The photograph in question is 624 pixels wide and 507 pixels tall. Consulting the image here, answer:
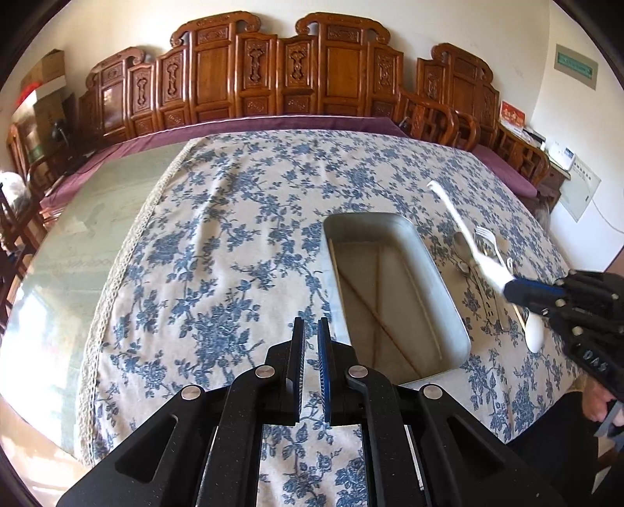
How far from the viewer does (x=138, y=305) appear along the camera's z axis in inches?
9.66

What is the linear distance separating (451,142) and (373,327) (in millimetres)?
878

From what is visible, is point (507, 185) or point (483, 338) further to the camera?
point (507, 185)

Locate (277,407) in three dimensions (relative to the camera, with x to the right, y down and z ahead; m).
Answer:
(-0.011, 0.046, 0.067)

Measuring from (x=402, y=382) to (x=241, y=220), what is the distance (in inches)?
12.15

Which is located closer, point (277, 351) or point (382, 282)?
point (277, 351)

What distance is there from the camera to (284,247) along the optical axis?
0.32m

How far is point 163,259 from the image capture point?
0.30 metres

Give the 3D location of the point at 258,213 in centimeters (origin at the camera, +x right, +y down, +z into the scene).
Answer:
(-8.4, -8.1, 36.4)

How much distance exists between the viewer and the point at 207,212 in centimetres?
35.0

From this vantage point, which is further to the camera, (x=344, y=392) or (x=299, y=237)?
(x=299, y=237)

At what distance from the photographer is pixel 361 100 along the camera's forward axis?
3.488 feet

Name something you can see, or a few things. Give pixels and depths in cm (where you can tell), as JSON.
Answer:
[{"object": "white spoon", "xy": [534, 332]}, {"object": "tray", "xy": [339, 222], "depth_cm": 29.7}]

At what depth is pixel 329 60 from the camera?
2.997 feet

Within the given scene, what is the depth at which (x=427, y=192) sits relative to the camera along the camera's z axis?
0.44m

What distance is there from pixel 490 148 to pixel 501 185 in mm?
1065

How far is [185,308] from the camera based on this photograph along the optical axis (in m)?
0.25

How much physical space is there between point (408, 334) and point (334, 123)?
3.501 ft
